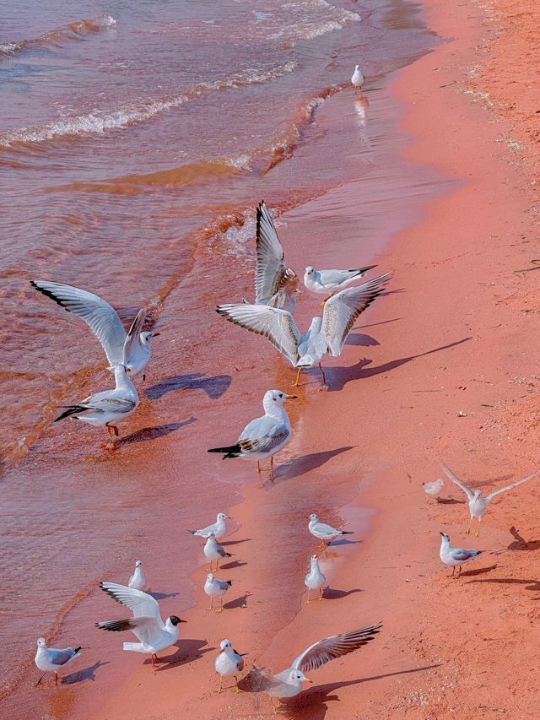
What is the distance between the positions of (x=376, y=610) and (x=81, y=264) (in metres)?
8.50

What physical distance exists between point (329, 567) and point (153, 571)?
1.24m

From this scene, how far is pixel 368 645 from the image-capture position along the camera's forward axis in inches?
207

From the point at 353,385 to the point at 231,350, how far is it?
5.63 ft

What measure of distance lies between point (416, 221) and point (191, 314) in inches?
134

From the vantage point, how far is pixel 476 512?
596 centimetres

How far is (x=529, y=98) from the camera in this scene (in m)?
17.8

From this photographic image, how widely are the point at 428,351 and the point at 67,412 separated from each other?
11.0 ft

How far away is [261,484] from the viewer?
7465mm

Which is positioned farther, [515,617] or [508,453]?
[508,453]

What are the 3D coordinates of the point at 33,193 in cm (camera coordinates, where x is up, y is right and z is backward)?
(271, -386, -1559)

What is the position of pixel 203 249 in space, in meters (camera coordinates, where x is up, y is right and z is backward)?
(1.55, -0.93, -13.34)

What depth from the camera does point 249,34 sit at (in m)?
30.3

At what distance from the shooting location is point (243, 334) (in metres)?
10.5

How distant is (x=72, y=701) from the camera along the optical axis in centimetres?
548

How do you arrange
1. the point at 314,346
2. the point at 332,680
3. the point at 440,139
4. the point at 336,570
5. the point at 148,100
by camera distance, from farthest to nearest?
1. the point at 148,100
2. the point at 440,139
3. the point at 314,346
4. the point at 336,570
5. the point at 332,680

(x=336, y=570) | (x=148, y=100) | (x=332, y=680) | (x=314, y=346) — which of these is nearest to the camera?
(x=332, y=680)

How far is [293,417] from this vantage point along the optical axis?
852 cm

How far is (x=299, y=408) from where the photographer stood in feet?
28.5

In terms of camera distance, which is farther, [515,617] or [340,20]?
[340,20]

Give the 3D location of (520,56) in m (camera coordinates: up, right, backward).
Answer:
(6.89, 5.69, -21.72)

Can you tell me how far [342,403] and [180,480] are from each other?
1.70 m

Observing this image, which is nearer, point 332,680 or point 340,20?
point 332,680
